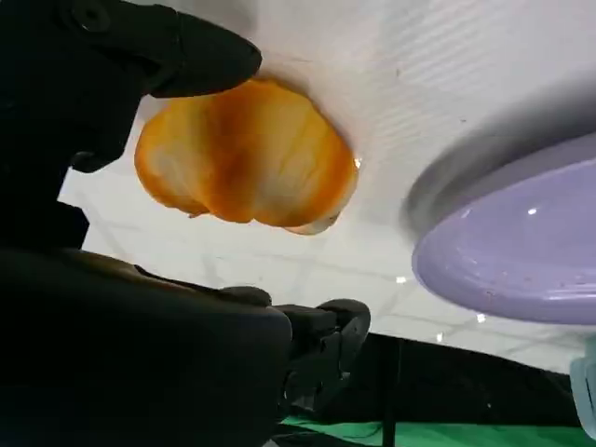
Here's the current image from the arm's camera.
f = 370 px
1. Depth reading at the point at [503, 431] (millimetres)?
756
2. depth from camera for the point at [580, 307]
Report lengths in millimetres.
253
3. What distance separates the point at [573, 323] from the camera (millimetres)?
253
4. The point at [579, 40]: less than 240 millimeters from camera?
Yes.
